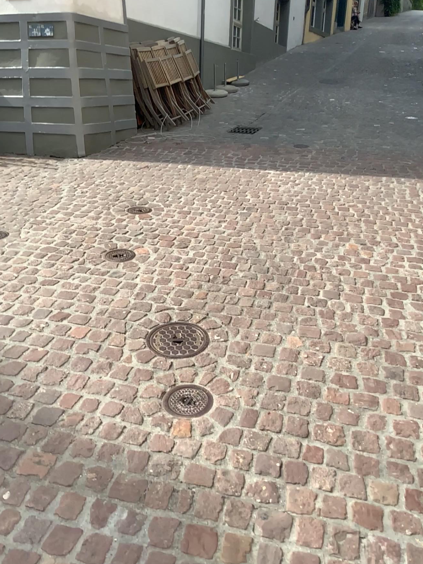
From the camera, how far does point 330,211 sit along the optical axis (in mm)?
4014

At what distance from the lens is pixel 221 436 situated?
6.29 feet

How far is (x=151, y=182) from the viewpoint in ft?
15.3

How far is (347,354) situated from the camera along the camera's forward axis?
238cm

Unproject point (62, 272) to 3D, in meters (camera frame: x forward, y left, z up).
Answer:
(2.98, 0.86, 0.06)

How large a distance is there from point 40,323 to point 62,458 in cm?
88

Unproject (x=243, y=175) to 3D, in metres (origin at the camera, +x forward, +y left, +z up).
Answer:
(4.93, -0.31, 1.03)

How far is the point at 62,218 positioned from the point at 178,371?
1940mm

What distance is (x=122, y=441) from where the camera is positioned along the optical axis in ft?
6.19

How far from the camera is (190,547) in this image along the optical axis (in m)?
1.53

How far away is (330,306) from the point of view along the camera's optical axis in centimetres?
276

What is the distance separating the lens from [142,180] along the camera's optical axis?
4.73 metres

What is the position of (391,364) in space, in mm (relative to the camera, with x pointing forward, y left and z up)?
(2328, -812, -371)

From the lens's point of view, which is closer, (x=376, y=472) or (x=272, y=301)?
(x=376, y=472)

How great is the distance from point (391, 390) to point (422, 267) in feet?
4.19

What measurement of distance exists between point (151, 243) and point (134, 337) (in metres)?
1.06

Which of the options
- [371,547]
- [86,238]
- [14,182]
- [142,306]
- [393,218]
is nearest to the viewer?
[371,547]

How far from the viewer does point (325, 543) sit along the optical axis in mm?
1560

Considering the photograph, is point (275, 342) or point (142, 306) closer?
point (275, 342)

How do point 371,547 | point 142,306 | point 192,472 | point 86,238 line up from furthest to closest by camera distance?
point 86,238 → point 142,306 → point 192,472 → point 371,547

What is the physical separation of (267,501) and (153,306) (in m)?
1.28

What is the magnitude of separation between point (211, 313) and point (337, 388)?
780 mm
